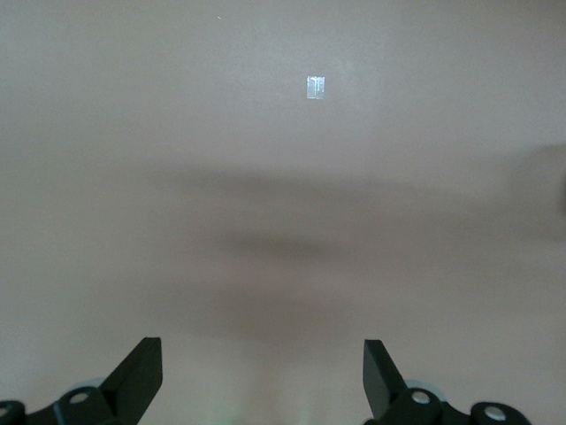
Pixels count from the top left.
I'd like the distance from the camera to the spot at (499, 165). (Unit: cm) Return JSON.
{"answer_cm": 51.7}

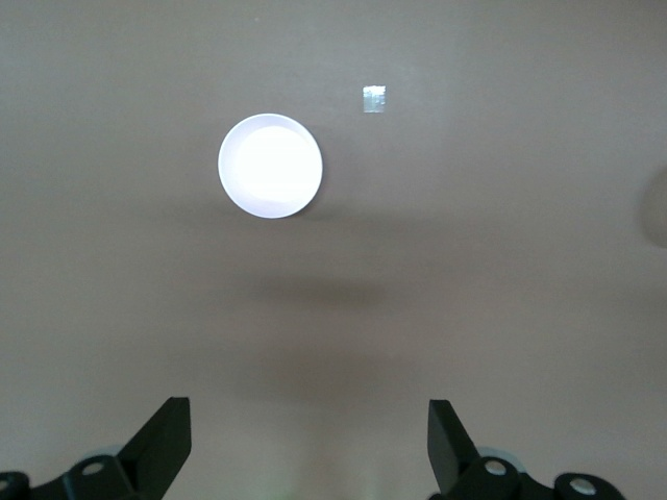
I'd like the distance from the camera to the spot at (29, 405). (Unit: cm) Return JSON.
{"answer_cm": 62.6}

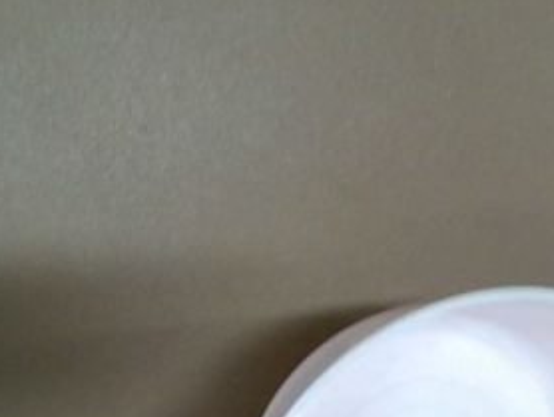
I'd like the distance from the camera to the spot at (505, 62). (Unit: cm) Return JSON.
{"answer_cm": 21.8}

